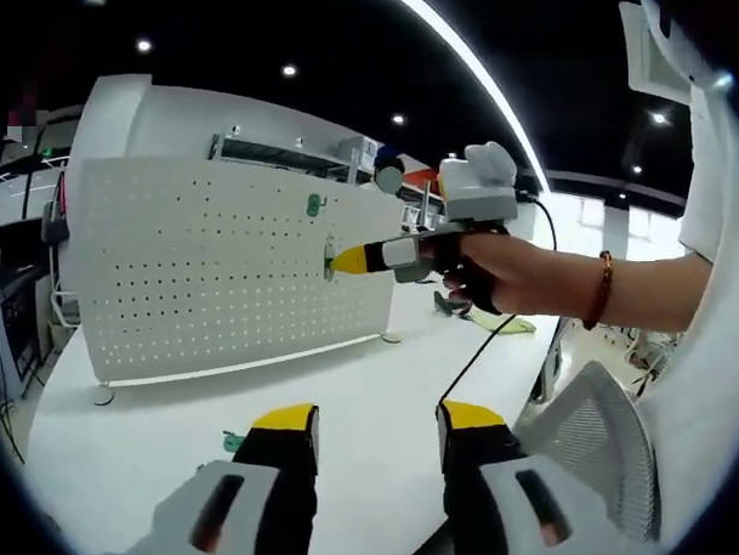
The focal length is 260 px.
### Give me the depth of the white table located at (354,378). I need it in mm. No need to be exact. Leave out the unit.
470

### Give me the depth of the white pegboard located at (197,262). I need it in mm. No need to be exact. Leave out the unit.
347

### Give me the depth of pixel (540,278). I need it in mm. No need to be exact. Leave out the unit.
168

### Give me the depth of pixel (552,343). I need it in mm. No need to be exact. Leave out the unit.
745

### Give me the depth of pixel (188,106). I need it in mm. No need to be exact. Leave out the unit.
1752

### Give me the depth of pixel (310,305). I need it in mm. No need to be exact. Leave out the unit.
521

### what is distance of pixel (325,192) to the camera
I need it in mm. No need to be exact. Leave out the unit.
491

